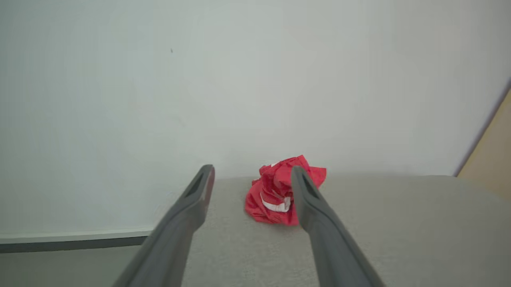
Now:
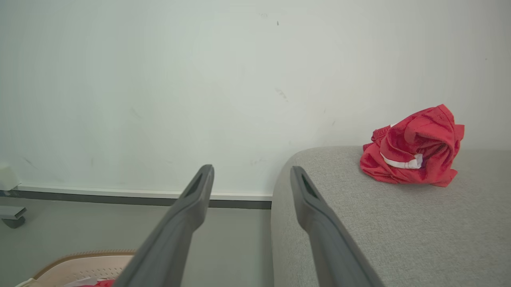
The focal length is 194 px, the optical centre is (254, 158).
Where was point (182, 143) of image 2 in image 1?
[56, 173]
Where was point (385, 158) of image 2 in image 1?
[263, 200]
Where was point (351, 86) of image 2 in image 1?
[250, 119]
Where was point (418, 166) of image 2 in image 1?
[286, 210]
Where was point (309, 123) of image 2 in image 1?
[212, 152]
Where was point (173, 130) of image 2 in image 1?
[42, 157]
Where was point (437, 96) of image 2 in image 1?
[322, 131]
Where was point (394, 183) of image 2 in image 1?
[271, 223]
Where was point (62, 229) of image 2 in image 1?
out of view
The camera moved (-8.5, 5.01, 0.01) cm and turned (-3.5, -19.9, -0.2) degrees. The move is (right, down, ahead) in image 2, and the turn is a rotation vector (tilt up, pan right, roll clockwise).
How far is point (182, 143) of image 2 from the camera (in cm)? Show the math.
In image 1: (56, 173)
Lens distortion: too large to triangulate
Depth by eye ≈ 61.9 cm
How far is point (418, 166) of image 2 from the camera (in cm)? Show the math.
In image 1: (286, 210)
Lens distortion: too large to triangulate
Depth by eye ≈ 26.5 cm
